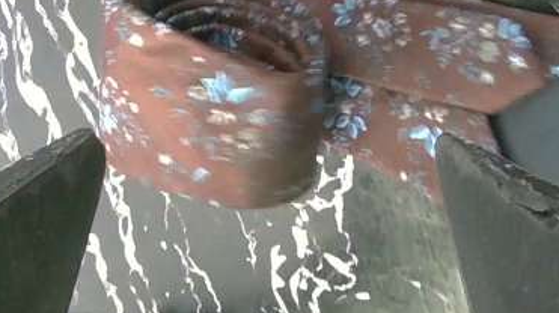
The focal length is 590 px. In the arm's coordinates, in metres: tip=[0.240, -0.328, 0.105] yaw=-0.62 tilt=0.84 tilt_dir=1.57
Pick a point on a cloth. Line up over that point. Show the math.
Cloth: at (202, 116)
Where the gripper would land: (390, 86)
Gap right in the picture ≈ -0.042 m
Gap up in the picture ≈ -0.005 m
Picture right, in the arm's axes = (cos(yaw), sin(yaw)) = (cos(-0.62), sin(-0.62)) = (0.814, -0.581)
Picture up, in the arm's axes = (-sin(yaw), cos(yaw)) = (0.581, 0.814)
Move = gap right * picture right + gap up * picture up = -0.042 * (0.814, -0.581) + (-0.005) * (0.581, 0.814) = (-0.037, 0.020) m
Target = tip + move = (0.240, -0.328) + (-0.037, 0.020) = (0.203, -0.308) m
Length of the move = sqrt((-0.037)^2 + 0.020^2) = 0.042 m
Lined up to begin with (within 0.02 m)? 0.042 >= 0.02, so no
